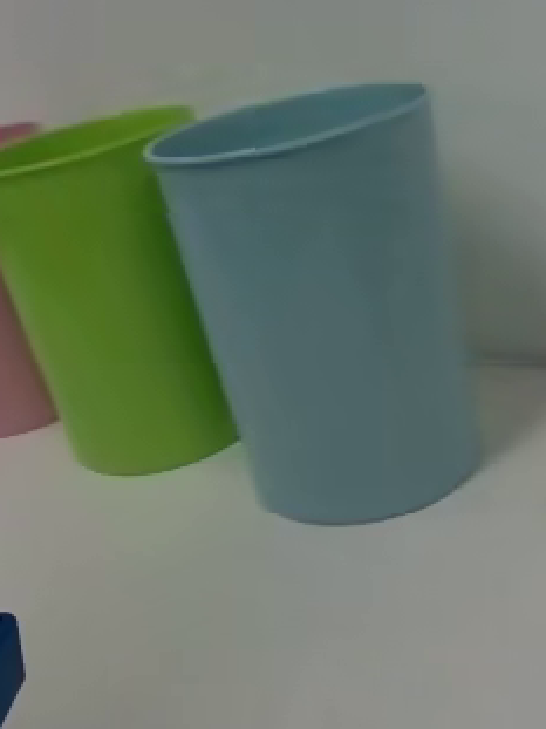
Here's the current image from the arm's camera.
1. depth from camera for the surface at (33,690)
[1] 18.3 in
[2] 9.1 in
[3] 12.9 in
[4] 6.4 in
[1] 18.3 in
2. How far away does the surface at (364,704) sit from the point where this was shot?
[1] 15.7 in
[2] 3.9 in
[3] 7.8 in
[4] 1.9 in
[1] 15.7 in
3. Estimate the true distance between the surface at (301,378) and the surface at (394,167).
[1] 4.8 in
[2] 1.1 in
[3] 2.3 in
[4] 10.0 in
[1] 4.8 in
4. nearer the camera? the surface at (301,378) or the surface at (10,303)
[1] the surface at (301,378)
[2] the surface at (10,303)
[1] the surface at (301,378)
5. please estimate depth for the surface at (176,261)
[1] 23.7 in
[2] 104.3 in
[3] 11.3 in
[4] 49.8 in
[1] 23.7 in
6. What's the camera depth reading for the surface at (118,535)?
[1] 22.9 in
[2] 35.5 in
[1] 22.9 in
